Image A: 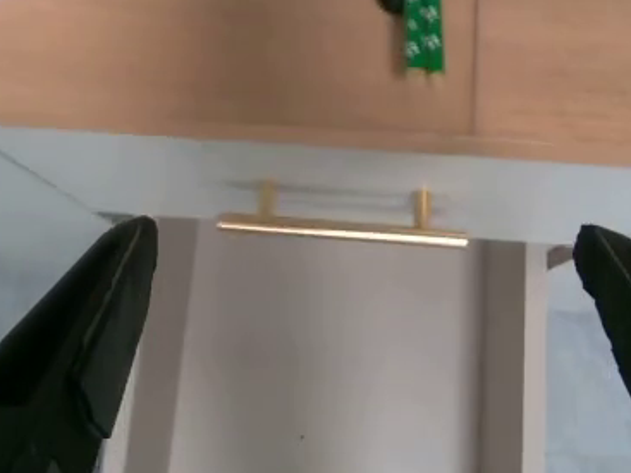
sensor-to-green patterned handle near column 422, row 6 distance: 25.0 cm
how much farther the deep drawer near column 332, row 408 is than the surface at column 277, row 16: 36.4 cm
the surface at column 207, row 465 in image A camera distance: 59.7 cm
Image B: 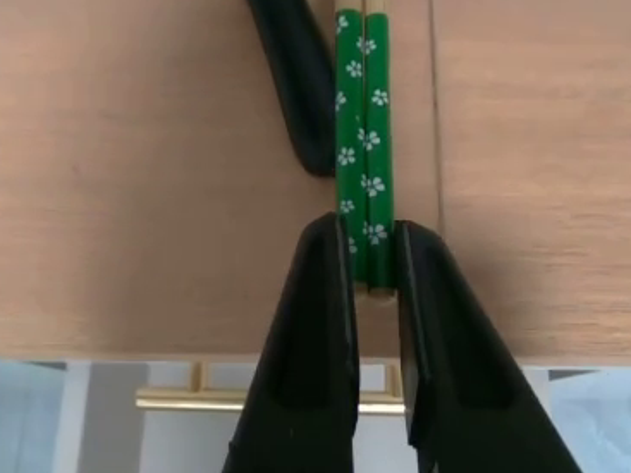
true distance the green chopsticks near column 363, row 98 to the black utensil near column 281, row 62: 3.2 cm
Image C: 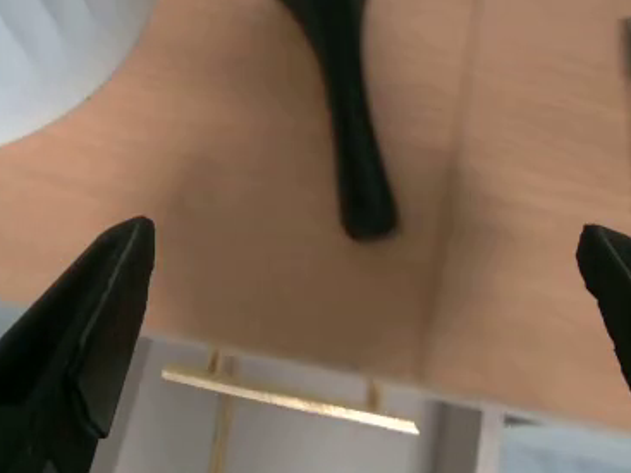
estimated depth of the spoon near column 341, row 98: 24.5 cm
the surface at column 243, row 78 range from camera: 26.1 cm
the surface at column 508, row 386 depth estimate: 23.2 cm
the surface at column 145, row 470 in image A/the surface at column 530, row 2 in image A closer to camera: the surface at column 530, row 2 in image A
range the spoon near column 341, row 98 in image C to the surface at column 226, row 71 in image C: 5.7 cm
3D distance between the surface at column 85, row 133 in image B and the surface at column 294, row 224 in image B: 8.1 cm
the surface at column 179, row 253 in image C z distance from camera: 23.7 cm
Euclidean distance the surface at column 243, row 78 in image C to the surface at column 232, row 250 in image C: 8.2 cm
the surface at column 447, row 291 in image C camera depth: 23.9 cm
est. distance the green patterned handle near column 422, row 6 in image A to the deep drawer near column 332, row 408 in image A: 47.6 cm
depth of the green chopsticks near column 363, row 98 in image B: 18.7 cm
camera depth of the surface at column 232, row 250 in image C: 23.8 cm
